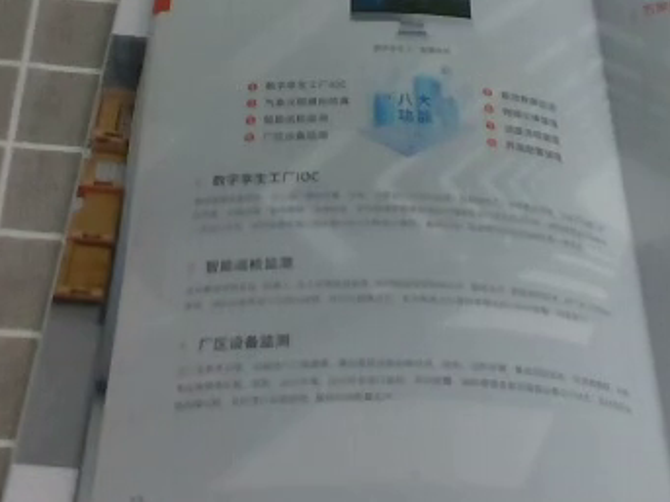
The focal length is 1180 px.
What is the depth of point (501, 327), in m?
0.429
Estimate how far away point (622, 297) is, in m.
0.461
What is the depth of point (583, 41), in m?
0.540
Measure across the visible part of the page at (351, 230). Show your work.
True size: about 20.0 cm
Edges: (127, 230), (627, 231)
Size in pixels = sqrt((627 - 127)^2 + (231 - 230)^2) = 500 px
